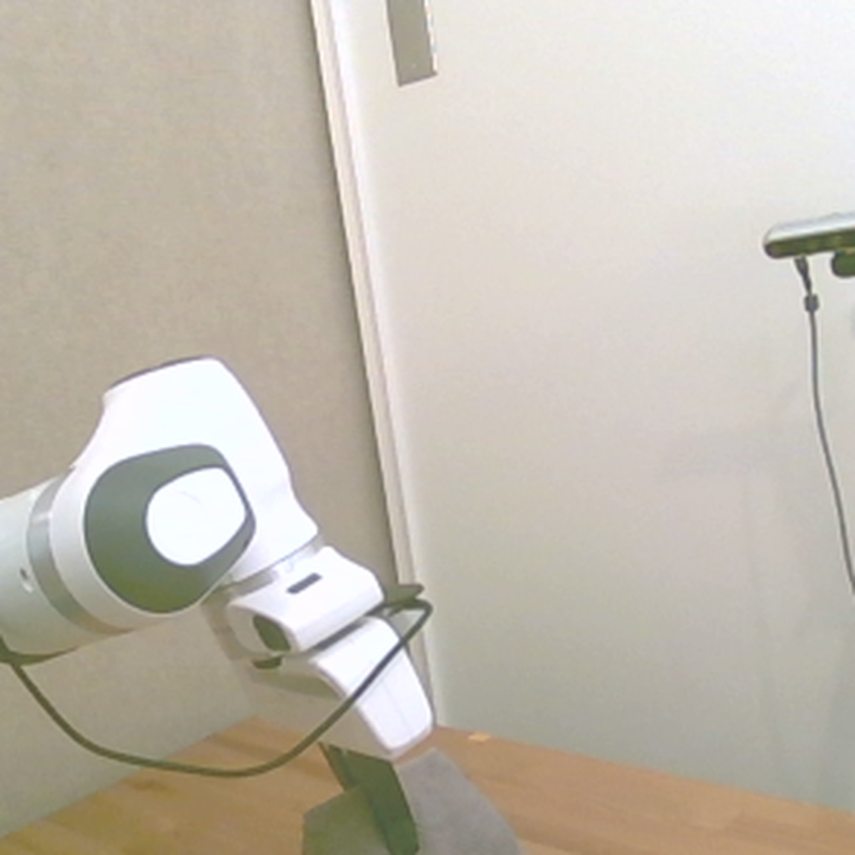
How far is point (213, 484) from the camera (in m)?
0.625
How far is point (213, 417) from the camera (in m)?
0.658
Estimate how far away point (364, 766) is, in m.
0.734
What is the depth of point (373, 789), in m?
0.741
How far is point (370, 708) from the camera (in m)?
0.648
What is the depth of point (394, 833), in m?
0.756
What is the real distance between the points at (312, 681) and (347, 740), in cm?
4.1
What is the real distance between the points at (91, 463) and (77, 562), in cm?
5.6
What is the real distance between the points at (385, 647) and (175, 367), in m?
0.198
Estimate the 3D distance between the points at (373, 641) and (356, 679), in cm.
2.5
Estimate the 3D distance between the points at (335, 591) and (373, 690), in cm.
6.1
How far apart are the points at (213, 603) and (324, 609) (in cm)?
8.2
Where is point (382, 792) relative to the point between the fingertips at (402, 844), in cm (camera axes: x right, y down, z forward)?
-1.2, -4.0, -2.6
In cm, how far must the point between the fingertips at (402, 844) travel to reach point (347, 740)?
11.2
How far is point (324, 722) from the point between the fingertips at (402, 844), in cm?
11.4
